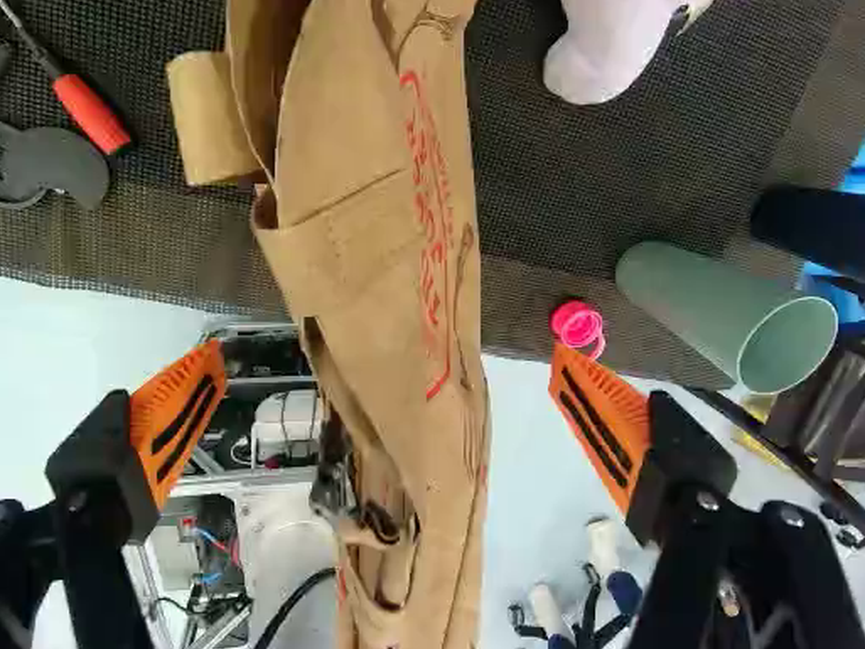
- For a two-finger grasp, how wide is the green cup at pixel (x=774, y=343)? I need it in millimeters. A rough figure will do.
- Around 80mm, I'd say.
- Need depth of the green cup at pixel (x=774, y=343) from the camera. I need it in millimeters. A rough figure will do.
- The green cup at pixel (x=774, y=343) sits about 347mm away.
